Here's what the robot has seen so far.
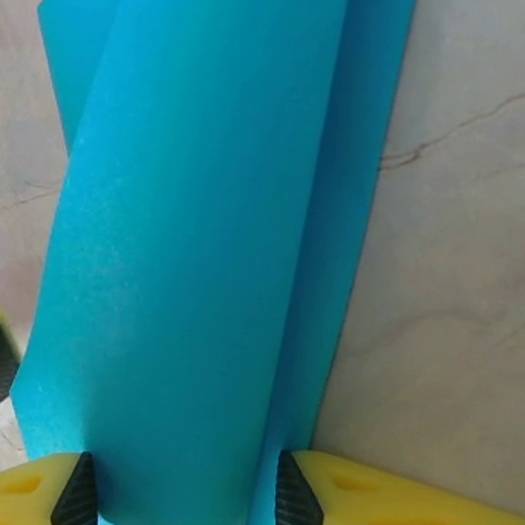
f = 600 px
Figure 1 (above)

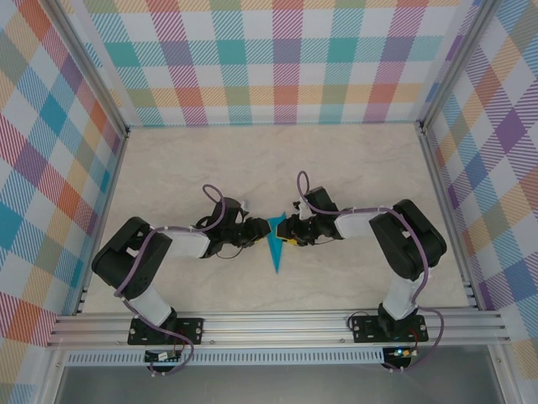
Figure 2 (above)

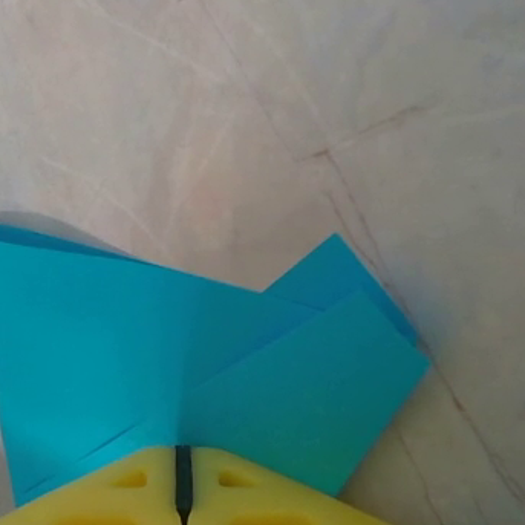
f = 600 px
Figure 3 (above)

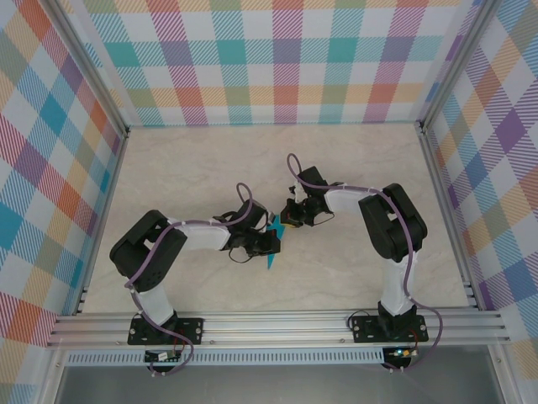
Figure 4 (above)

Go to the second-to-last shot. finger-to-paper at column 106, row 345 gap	24mm
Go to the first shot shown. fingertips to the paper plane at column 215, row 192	49mm
